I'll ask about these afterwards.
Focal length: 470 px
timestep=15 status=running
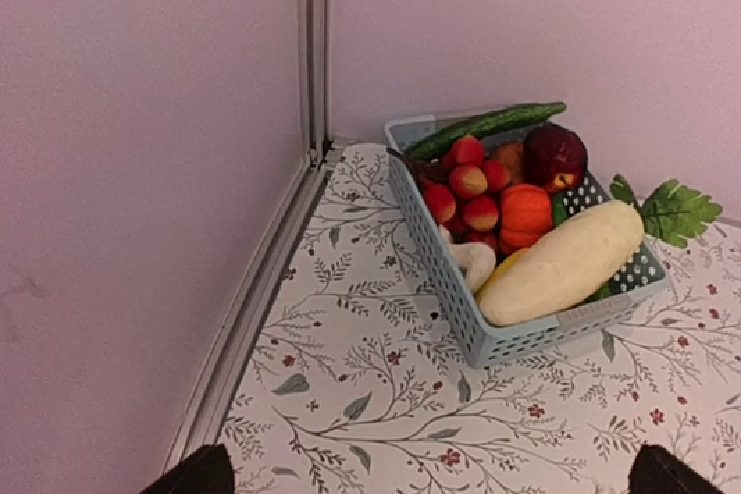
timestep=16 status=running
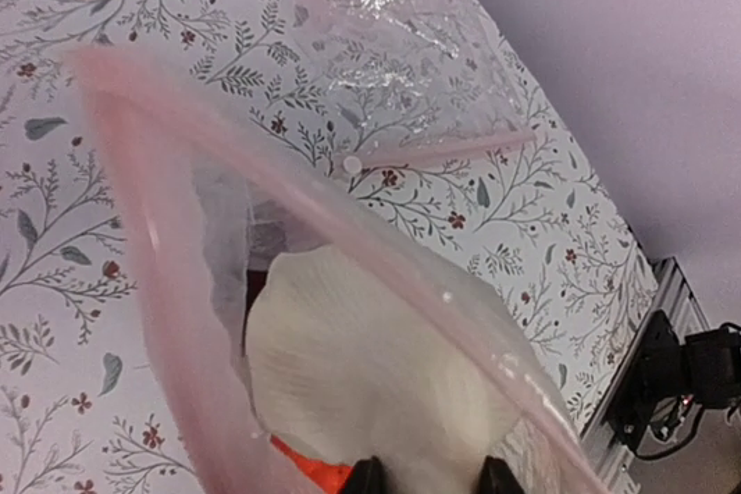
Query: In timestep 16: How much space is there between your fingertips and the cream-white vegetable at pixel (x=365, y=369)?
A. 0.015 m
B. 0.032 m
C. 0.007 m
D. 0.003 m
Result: B.
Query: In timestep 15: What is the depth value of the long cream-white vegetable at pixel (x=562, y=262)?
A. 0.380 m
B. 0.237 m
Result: A.
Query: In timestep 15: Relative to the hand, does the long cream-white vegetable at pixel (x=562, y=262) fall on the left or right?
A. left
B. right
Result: B.
